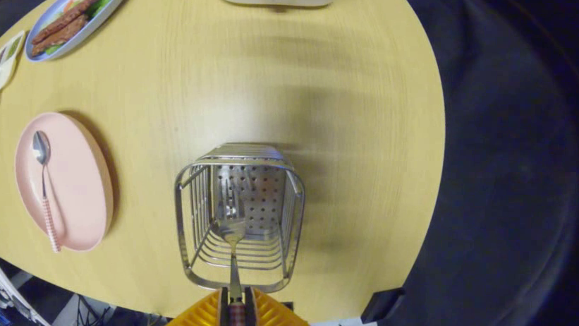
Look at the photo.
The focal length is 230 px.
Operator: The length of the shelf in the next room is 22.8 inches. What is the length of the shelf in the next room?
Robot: 22.8 inches
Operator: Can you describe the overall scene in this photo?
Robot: A light wood table with a curved edge is seen from above, with a metal wire basket near the middle and a pink plate with a spoon on it to the left. A dish of reddish-brown food with some green sits in the upper left corner. The orange tips of a gripper show at the bottom, and dark material lies beyond the table on the right.
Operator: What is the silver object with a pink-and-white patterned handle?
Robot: It is a spoon.
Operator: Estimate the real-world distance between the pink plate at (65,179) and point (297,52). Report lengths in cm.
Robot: ~33.6 cm
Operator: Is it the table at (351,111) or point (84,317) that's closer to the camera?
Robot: The table at (351,111)
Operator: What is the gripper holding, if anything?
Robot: A fork
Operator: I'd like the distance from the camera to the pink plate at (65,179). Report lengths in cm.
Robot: ~18.8 cm
